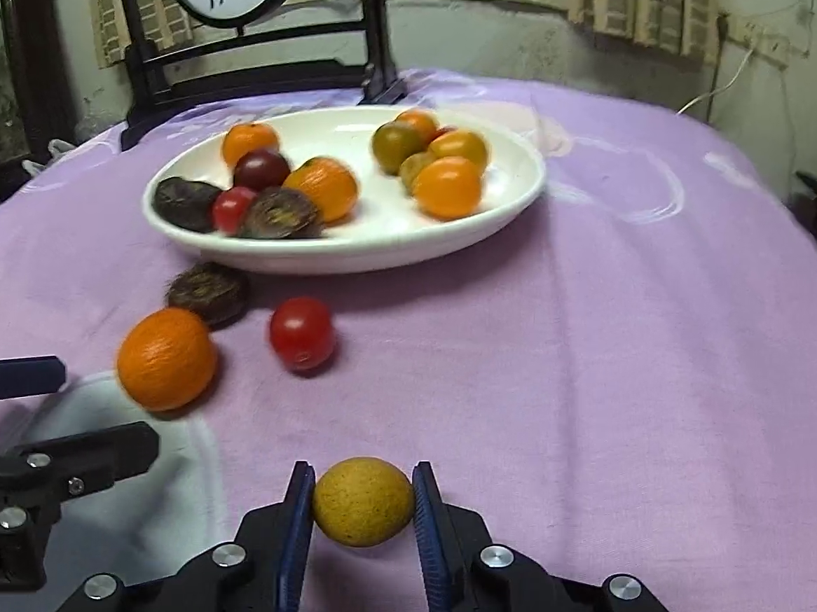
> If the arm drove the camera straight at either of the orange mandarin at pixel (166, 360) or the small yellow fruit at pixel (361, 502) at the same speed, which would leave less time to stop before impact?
the small yellow fruit
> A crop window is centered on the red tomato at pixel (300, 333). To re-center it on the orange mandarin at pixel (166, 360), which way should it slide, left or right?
left
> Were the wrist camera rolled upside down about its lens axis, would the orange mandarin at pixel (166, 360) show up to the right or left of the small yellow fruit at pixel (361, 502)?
right
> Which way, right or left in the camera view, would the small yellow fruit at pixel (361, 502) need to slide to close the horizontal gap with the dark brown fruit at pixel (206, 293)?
left
